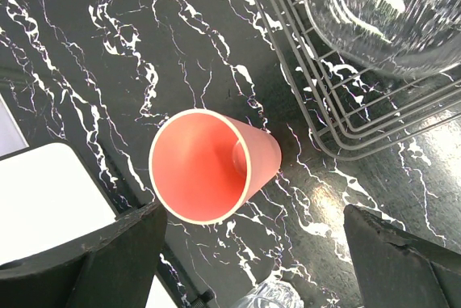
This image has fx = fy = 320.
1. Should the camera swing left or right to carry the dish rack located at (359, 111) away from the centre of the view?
left
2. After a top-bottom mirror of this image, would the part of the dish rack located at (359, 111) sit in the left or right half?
right
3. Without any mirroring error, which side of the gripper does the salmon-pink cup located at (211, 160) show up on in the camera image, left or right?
left
